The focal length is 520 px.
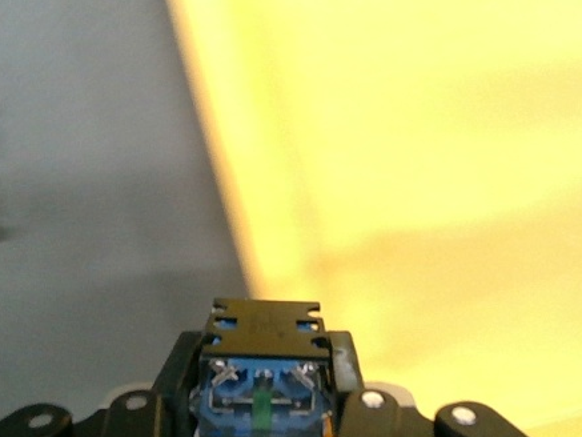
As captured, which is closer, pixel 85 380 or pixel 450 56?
pixel 450 56

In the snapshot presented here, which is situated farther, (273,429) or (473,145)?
(473,145)

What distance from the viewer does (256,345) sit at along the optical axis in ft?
0.446

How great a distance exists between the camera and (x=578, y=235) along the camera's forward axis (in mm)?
264

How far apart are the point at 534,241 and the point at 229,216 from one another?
155mm

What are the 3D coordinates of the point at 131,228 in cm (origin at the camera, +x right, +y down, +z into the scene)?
(-7.6, 0.5, 24.4)

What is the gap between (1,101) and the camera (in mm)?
218

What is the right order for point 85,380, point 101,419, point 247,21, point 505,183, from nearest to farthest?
point 101,419, point 247,21, point 505,183, point 85,380

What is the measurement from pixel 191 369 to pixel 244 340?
17 millimetres

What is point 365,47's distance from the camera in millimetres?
220

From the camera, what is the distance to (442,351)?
28.3 cm

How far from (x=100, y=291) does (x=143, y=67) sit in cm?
11.1

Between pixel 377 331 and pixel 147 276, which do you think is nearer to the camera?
pixel 147 276

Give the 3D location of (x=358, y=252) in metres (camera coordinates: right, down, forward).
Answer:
(0.033, 0.016, 0.256)

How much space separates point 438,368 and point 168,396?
0.652 feet

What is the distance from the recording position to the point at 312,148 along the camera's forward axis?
0.769ft

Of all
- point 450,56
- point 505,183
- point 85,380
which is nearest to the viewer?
point 450,56

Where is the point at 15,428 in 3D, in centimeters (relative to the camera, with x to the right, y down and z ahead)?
(-5.8, 4.4, 11.0)

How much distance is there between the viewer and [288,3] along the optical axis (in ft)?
0.692

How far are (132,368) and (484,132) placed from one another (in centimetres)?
21.2

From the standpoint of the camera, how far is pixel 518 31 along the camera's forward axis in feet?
0.734

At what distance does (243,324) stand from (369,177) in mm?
119

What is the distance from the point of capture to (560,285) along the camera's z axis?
275 mm
